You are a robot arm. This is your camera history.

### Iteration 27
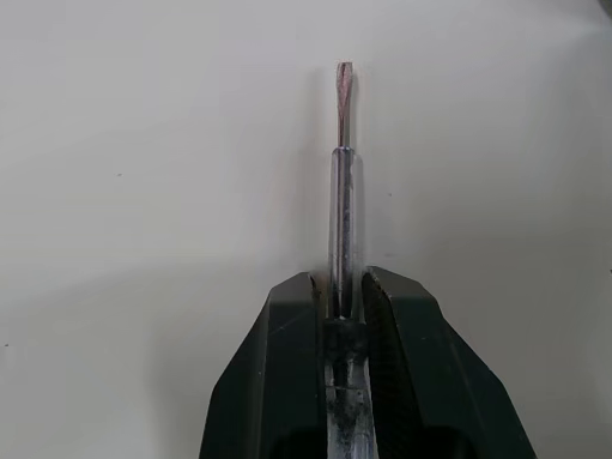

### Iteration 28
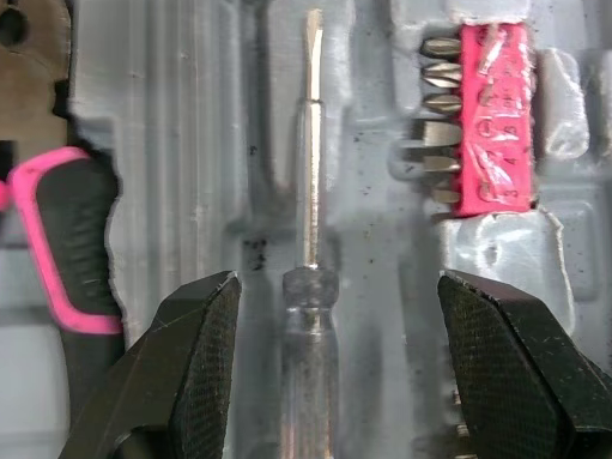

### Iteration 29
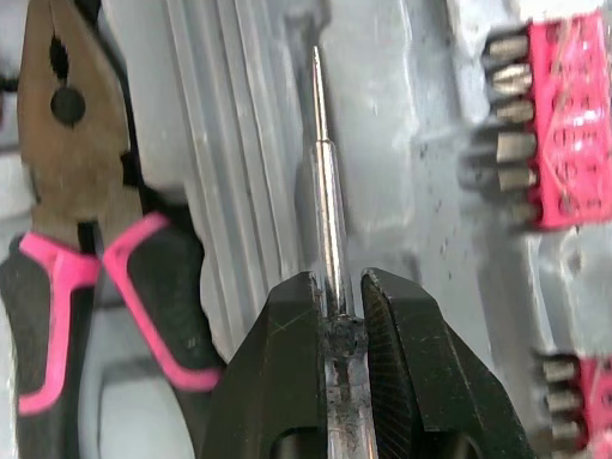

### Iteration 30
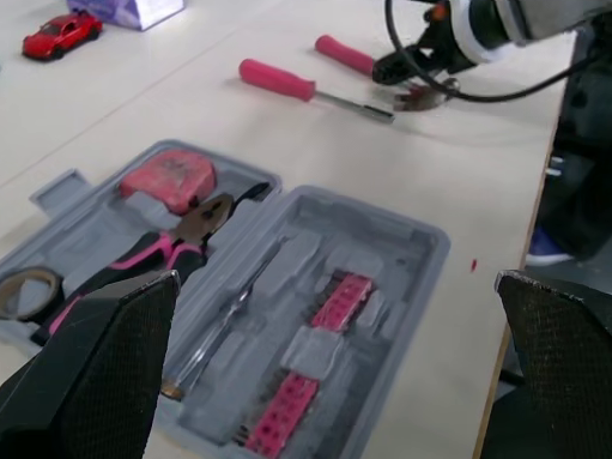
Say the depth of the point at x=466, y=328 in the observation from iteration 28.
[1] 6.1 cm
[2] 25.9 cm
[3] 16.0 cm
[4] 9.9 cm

[4] 9.9 cm

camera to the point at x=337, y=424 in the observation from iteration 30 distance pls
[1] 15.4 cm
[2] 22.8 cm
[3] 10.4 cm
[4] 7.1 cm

[2] 22.8 cm

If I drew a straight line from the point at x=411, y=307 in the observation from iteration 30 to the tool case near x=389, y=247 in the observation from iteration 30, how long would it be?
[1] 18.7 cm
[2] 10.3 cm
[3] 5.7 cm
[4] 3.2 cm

[3] 5.7 cm

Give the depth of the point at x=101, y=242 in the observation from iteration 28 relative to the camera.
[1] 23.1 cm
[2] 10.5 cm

[2] 10.5 cm

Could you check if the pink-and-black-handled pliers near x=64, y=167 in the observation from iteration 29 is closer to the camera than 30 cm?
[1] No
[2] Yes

[2] Yes

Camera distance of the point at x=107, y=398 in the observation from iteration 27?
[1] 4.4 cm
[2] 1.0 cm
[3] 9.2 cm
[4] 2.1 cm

[3] 9.2 cm

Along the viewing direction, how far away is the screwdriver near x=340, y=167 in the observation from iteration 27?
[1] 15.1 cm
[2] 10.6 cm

[2] 10.6 cm

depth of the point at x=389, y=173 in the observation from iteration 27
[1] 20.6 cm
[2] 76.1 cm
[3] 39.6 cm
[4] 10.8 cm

[4] 10.8 cm

